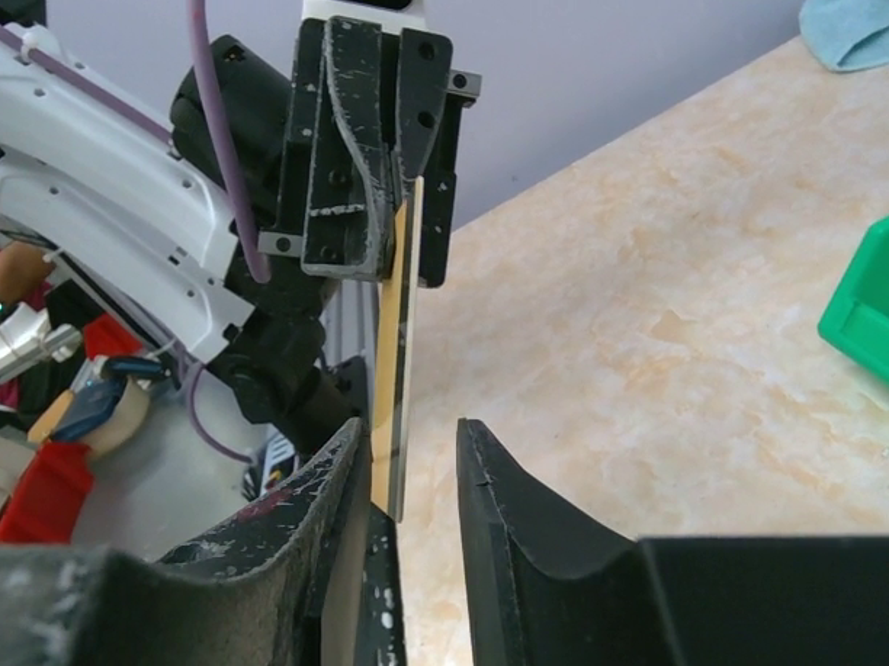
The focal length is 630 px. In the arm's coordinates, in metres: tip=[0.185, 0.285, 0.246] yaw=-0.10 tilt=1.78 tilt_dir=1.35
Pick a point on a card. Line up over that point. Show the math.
Card: at (395, 357)
Spot straight below the gripper: below the image
Error right in the image ~ -0.006 m
Error up in the image ~ 0.030 m
Image right, in the arm's axes = (cos(yaw), sin(yaw)) = (cos(-0.10), sin(-0.10)) = (0.995, -0.100)
Image up, in the arm's axes = (-sin(yaw), cos(yaw)) = (0.100, 0.995)
Move = error right * image right + error up * image up = -0.006 * (0.995, -0.100) + 0.030 * (0.100, 0.995) = (-0.003, 0.030) m
Target = tip + move = (0.185, 0.285) + (-0.003, 0.030) = (0.182, 0.315) m
Length of the move = sqrt((-0.003)**2 + 0.030**2) = 0.030 m
Lined up to begin with (within 0.02 m)? 0.030 >= 0.02, so no
